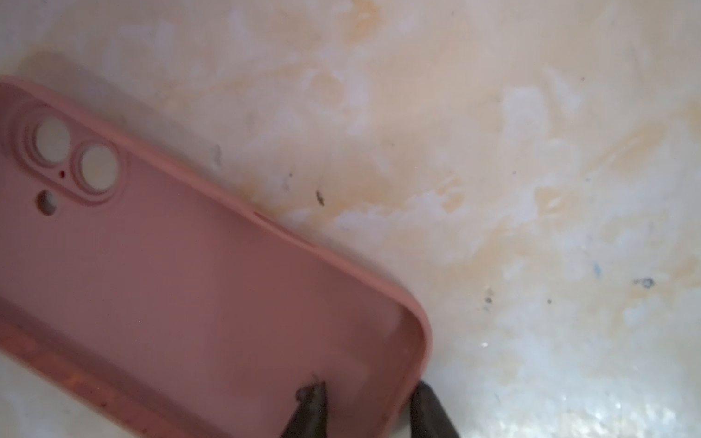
[request] Tell me the distance from the camera to pixel (34, 204). (Unit: mm) Just the number.
[reply] 105
[request] Would you say pixel (506, 271) lies more than 200 mm from where the camera is?
[reply] no
[request] how far between pixel (459, 350) and pixel (491, 92)
(Unit: mm) Just the number.
[reply] 73
